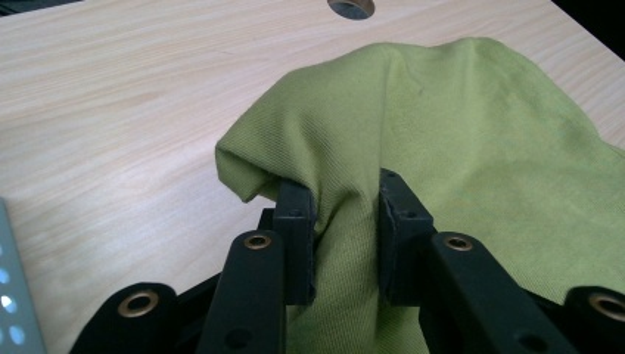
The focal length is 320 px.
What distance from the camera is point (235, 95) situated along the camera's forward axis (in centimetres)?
24.9

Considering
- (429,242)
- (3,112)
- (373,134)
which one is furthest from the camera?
(3,112)

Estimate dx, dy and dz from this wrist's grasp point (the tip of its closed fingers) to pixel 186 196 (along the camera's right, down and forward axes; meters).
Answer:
(-0.091, 0.005, 0.093)

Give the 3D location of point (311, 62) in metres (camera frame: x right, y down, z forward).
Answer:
(-0.001, -0.100, 0.278)

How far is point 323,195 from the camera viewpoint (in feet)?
0.293

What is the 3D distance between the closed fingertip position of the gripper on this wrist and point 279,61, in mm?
194

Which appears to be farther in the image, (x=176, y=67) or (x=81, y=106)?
(x=176, y=67)

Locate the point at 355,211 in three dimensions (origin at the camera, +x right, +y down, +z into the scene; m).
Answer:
(0.012, 0.009, 0.086)

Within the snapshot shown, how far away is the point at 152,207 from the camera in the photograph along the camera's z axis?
20.0cm

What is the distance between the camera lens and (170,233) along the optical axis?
0.195 meters

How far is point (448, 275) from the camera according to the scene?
0.200 ft

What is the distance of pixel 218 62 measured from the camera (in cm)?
26.0

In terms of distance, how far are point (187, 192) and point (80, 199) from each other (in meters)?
0.063

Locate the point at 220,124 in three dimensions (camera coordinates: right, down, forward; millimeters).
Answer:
(-68, -39, 234)

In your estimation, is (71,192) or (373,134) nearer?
(373,134)

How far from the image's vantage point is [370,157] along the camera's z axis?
0.089 meters

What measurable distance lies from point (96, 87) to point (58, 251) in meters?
0.119

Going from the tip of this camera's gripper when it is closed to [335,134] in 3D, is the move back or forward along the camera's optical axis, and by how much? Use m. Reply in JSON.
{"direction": "back", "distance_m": 0.026}

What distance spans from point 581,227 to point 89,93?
0.286 meters

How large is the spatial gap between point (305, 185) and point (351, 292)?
30mm

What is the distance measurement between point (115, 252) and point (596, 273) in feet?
0.717

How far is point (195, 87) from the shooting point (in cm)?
24.5

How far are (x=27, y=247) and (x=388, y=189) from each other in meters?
0.206

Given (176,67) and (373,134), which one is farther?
(176,67)

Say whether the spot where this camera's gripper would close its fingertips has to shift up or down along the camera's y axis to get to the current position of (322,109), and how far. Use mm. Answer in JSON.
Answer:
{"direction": "up", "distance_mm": 26}

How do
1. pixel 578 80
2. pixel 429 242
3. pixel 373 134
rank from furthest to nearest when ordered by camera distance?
pixel 578 80 > pixel 373 134 > pixel 429 242

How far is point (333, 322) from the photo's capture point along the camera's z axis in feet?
0.254
